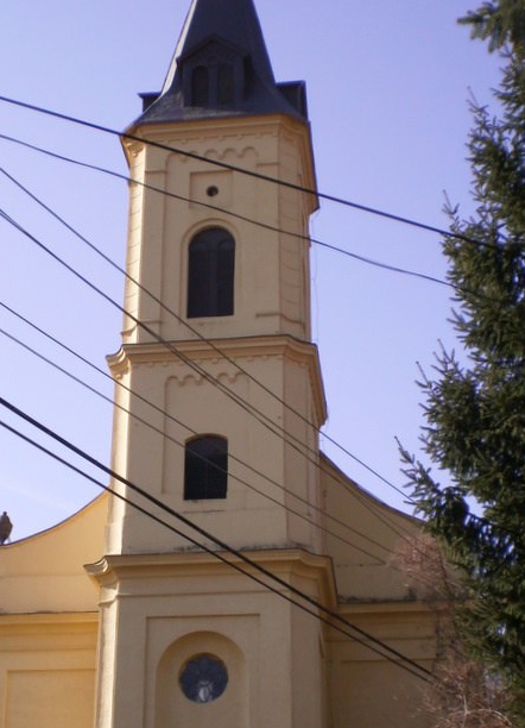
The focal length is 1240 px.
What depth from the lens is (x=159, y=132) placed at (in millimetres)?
29798

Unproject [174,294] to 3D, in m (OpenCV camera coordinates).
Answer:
(-1.97, -1.54, 27.86)

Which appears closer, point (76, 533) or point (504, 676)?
point (504, 676)

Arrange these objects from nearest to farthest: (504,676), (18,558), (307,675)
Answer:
(504,676)
(307,675)
(18,558)

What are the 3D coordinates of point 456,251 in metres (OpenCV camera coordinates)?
(1.89, -1.09, 12.12)

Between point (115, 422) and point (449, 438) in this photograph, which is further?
point (115, 422)

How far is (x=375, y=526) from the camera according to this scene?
28.7 m

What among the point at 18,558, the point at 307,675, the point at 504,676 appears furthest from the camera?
the point at 18,558

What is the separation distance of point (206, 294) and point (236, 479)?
4679 mm

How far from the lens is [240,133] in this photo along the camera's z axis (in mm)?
29871

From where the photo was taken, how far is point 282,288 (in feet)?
91.3

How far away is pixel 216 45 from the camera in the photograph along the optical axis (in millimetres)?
31787

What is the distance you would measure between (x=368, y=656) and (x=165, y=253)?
33.2 ft

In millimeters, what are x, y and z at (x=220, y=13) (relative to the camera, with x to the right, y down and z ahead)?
(-1094, -9104, 33178)

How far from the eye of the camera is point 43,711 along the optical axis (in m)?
26.2

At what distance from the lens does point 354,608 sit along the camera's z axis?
27205mm

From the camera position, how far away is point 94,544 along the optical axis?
2867cm

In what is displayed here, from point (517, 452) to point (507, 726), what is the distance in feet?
8.25

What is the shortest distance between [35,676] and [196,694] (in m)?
4.59

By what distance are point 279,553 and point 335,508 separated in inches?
192

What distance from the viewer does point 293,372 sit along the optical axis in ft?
88.7

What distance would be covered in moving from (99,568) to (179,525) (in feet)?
6.18
